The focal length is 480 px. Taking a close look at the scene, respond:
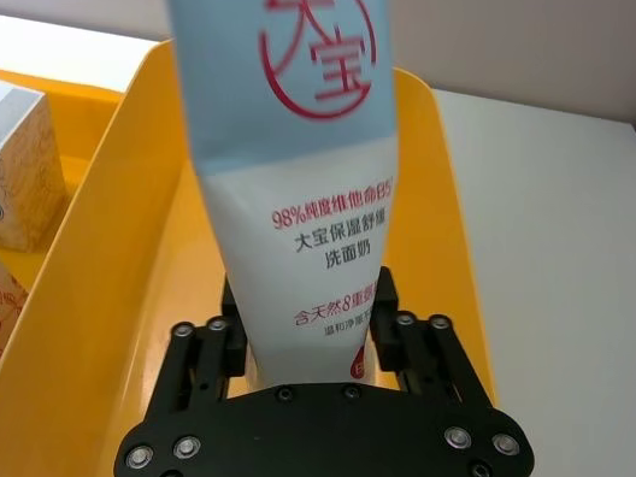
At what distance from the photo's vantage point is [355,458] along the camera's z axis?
0.104 meters

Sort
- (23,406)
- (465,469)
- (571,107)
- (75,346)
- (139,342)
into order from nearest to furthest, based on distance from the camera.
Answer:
(465,469)
(23,406)
(75,346)
(139,342)
(571,107)

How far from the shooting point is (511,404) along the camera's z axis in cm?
33.7

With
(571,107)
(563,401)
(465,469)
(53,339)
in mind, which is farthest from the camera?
(571,107)

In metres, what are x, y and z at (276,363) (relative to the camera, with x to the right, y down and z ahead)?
(-0.013, 0.039, 0.147)

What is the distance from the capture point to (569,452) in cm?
32.5

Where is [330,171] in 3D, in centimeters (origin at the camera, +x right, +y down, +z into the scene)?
(0.3, -1.6, 11.2)

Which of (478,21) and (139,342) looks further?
(478,21)

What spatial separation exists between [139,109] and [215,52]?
22.7cm

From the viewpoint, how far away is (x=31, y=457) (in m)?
0.197

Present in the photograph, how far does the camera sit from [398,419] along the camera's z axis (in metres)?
0.113

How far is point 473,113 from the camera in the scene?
52.4cm

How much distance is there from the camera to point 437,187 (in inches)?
11.85

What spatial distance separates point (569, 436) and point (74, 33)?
0.572 m

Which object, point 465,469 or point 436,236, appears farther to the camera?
point 436,236

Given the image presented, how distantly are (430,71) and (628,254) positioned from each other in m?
0.266

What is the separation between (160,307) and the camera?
32.5cm

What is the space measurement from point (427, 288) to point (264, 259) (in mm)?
192

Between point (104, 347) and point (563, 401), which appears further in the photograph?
point (563, 401)

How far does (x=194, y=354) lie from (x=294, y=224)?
0.061 m

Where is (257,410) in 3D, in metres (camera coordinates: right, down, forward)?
(-0.015, 0.042, 0.117)

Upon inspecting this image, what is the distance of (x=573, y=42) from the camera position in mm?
475

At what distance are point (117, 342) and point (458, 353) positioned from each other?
22.1cm
